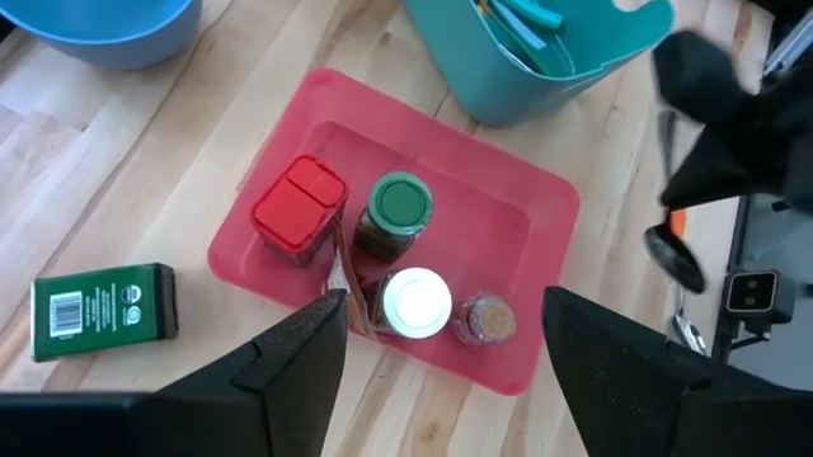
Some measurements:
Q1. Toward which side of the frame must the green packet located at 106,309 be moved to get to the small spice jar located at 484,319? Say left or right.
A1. Right

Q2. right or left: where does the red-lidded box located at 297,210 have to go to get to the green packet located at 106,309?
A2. Left

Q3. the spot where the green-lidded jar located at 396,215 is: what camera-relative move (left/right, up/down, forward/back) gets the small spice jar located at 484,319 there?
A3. Left: 6.7cm, up: 7.9cm, back: 4.9cm

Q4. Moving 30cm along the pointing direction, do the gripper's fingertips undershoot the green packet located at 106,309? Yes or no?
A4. No

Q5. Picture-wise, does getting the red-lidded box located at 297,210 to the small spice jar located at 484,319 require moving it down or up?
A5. Down

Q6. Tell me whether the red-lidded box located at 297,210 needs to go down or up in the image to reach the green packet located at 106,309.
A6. Down

